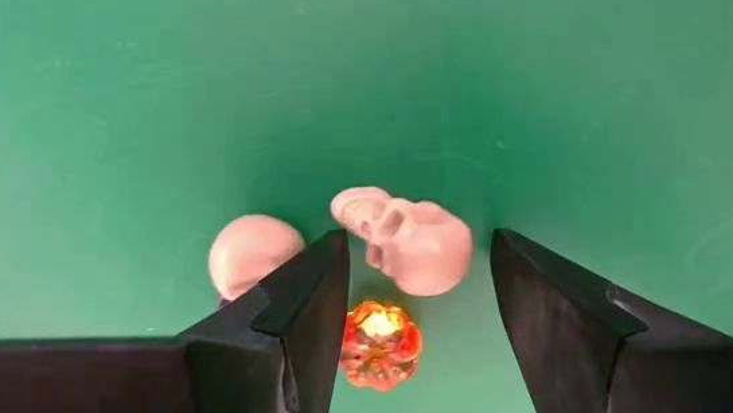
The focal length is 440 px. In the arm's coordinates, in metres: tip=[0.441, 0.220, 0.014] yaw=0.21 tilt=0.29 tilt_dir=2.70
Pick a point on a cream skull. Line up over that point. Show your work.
Cream skull: at (408, 242)
Where the gripper would land: (419, 250)
Error right in the image: about -0.001 m
Error up in the image: about 0.006 m
Image right, in the arm's axes = (cos(yaw), sin(yaw)) = (cos(0.21), sin(0.21)) = (0.978, 0.208)
Image up, in the arm's axes = (-sin(yaw), cos(yaw)) = (-0.208, 0.978)
Move = error right * image right + error up * image up = -0.001 * (0.978, 0.208) + 0.006 * (-0.208, 0.978) = (-0.002, 0.006) m
Target = tip + move = (0.441, 0.220) + (-0.002, 0.006) = (0.439, 0.226) m
Distance to move = sqrt((-0.002)^2 + 0.006^2) = 0.006 m
Lined up to begin with (within 0.02 m)? 0.006 < 0.02, so yes
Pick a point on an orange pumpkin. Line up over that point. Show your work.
Orange pumpkin: at (381, 342)
Where the gripper would land: (419, 250)
Error right in the image: about -0.009 m
Error up in the image: about -0.022 m
Image right, in the arm's axes = (cos(yaw), sin(yaw)) = (cos(0.21), sin(0.21)) = (0.978, 0.208)
Image up, in the arm's axes = (-sin(yaw), cos(yaw)) = (-0.208, 0.978)
Move = error right * image right + error up * image up = -0.009 * (0.978, 0.208) + (-0.022) * (-0.208, 0.978) = (-0.004, -0.023) m
Target = tip + move = (0.441, 0.220) + (-0.004, -0.023) = (0.437, 0.197) m
Distance to move = sqrt((-0.004)^2 + (-0.023)^2) = 0.023 m
Lined up to begin with (within 0.02 m)? 0.023 >= 0.02, so no
